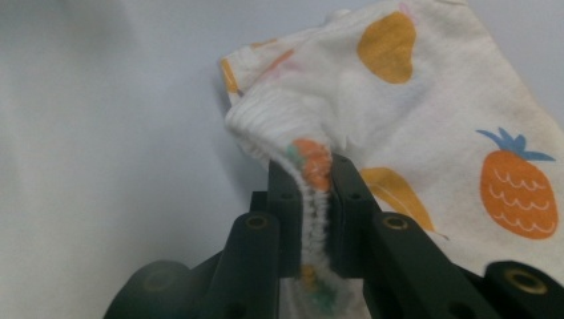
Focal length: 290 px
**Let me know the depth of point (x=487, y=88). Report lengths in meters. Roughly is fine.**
0.11 m

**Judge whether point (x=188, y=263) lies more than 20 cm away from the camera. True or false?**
false

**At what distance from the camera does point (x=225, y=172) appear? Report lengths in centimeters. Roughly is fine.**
12 cm

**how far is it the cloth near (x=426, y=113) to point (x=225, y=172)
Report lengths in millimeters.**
81 mm

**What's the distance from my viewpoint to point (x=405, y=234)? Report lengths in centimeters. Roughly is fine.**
6 cm

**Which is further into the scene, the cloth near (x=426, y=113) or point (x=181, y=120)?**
point (x=181, y=120)

